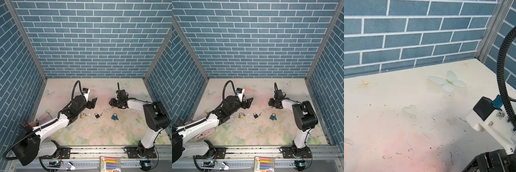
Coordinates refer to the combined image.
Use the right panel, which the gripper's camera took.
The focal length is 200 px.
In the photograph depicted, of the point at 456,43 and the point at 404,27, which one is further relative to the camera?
the point at 456,43

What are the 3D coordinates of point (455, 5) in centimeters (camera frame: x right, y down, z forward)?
(6.9, -21.4, 64.6)

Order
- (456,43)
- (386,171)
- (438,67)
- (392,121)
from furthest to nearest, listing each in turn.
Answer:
(456,43), (438,67), (392,121), (386,171)

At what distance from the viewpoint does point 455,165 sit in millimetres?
391

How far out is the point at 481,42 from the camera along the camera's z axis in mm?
822

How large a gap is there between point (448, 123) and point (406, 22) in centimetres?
28.1

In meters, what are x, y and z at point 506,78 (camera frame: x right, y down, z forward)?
(0.279, -0.018, 0.797)

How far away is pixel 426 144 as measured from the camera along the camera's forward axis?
41.2 cm

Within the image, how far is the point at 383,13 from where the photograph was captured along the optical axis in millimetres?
516

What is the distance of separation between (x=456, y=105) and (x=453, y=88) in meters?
0.068

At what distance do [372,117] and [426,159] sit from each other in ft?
0.476

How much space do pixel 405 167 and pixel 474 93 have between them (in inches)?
12.97

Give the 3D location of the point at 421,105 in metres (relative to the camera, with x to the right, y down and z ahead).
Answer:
(-0.026, 0.050, 0.500)

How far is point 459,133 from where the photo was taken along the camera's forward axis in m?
0.465

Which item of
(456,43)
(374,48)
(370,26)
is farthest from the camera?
(456,43)

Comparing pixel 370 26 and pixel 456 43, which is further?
pixel 456 43

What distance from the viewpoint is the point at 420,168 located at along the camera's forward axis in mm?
362

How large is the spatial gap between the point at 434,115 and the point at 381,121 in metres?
0.134

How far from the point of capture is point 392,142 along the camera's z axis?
0.391m

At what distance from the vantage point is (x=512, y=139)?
0.315m

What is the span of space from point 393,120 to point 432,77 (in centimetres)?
22.1

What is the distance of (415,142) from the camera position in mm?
407
